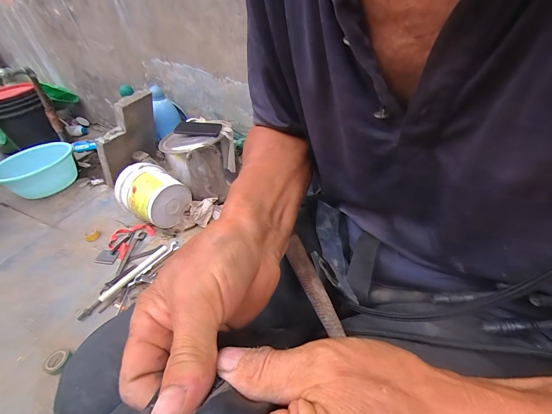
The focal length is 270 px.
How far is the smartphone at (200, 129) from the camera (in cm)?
99.9
